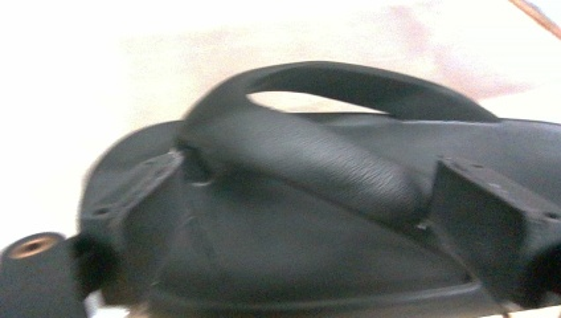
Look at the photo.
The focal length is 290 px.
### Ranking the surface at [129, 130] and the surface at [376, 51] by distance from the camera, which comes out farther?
the surface at [376, 51]

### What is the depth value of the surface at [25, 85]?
~20.3 centimeters

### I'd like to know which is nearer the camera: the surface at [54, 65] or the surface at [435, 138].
the surface at [435, 138]

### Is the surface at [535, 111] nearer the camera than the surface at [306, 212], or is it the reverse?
the surface at [306, 212]

